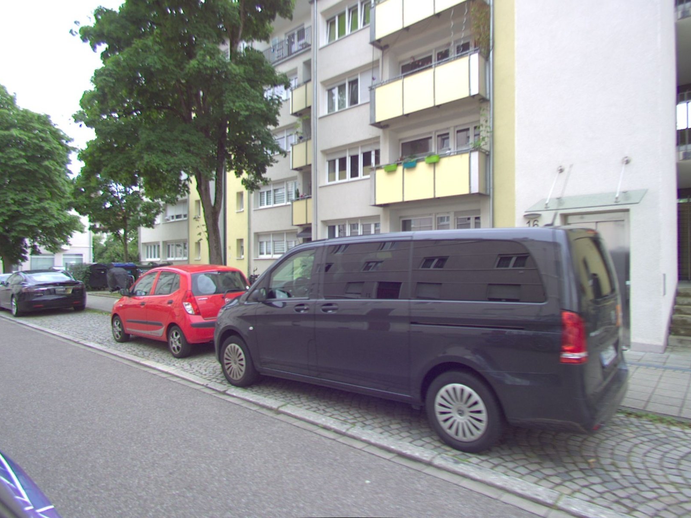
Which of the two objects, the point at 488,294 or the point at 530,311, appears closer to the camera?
the point at 530,311

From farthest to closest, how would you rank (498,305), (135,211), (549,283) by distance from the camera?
(135,211) > (498,305) > (549,283)

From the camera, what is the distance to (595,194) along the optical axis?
7.28m

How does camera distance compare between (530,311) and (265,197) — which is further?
(265,197)

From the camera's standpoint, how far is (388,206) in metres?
15.1

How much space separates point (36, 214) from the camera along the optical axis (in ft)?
123

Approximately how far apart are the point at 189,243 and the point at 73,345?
2161cm

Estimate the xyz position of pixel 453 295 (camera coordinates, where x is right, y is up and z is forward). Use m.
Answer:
(0.90, -0.29, 3.57)

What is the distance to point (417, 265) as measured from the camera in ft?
13.1

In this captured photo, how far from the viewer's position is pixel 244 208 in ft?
83.1

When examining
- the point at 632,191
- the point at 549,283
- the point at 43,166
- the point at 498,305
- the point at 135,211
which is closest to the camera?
the point at 549,283

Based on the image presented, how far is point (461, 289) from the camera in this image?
3542 millimetres

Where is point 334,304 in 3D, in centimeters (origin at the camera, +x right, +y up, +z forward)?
(-11, -47, 460)

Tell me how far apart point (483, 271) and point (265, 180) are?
693 inches

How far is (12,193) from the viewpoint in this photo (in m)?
36.2

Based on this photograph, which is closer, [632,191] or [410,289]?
[410,289]

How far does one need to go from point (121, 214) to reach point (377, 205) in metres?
19.8

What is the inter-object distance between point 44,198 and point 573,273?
44.3 meters

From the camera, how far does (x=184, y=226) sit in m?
30.2

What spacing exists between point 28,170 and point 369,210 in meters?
34.4

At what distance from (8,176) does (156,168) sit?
27656 millimetres

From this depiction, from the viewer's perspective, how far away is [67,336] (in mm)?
9827

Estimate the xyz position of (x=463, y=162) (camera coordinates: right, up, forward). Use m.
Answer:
(3.43, 2.72, 12.42)
